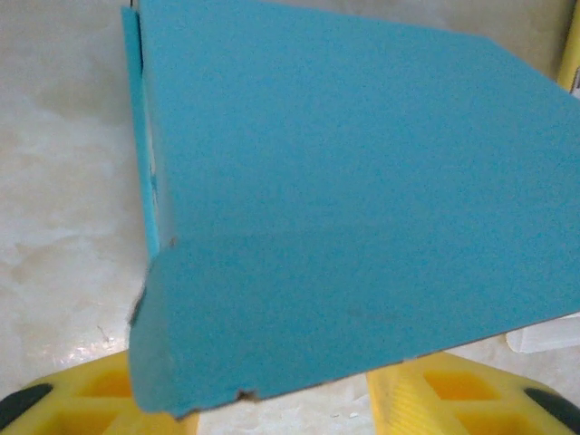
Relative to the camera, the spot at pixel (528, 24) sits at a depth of 25.3 cm.
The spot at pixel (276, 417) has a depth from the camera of 23.6 cm.
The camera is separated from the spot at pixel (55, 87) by 15.5 cm.
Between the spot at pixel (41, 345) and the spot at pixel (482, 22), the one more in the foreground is the spot at pixel (41, 345).
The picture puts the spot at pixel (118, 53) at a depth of 16.1 cm.
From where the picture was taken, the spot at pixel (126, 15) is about 15.2 cm away.
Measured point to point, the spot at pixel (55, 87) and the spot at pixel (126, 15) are 4.4 cm apart.
